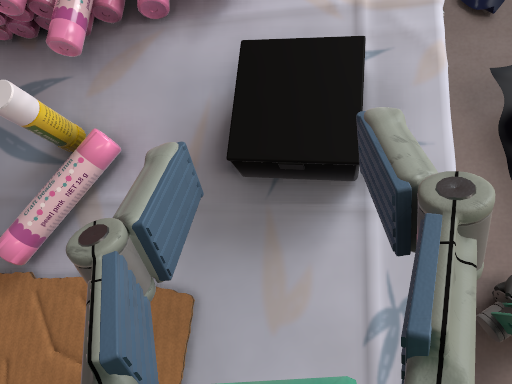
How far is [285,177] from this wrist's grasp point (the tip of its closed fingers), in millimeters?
157

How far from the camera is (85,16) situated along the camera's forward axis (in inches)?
12.55

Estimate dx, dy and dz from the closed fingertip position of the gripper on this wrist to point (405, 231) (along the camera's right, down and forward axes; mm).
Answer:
(31, 16, -30)

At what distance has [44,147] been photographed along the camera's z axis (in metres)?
0.34

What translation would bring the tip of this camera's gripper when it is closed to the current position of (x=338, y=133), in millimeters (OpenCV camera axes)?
(45, -30, 119)

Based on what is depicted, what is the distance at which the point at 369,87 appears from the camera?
291 mm

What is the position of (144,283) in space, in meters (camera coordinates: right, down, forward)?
(-0.030, 0.024, 0.107)

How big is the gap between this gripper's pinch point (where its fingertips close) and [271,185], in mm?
162

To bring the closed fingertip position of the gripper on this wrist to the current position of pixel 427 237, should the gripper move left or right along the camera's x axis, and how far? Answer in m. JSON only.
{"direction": "right", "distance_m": 0.027}

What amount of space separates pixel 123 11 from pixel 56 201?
0.18 metres

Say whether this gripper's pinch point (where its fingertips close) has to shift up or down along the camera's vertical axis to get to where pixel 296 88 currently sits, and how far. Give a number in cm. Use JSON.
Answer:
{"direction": "up", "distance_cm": 6.1}

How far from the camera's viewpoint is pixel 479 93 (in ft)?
3.13

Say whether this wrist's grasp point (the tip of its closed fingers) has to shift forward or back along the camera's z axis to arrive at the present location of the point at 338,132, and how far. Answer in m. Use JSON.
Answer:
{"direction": "forward", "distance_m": 0.119}

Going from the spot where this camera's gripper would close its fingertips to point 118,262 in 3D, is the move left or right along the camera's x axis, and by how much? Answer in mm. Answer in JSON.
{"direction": "left", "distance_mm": 37}

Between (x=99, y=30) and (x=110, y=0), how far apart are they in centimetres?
3.3

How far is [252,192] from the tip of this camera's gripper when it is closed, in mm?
164

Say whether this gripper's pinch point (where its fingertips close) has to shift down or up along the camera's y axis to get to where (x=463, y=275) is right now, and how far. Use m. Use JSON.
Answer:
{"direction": "down", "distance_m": 0.022}

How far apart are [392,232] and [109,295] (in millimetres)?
67

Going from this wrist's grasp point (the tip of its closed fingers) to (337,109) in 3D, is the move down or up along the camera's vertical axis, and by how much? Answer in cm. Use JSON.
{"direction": "up", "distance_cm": 4.5}

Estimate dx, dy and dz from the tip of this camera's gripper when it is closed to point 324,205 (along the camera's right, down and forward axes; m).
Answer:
(0.042, 0.016, 0.148)
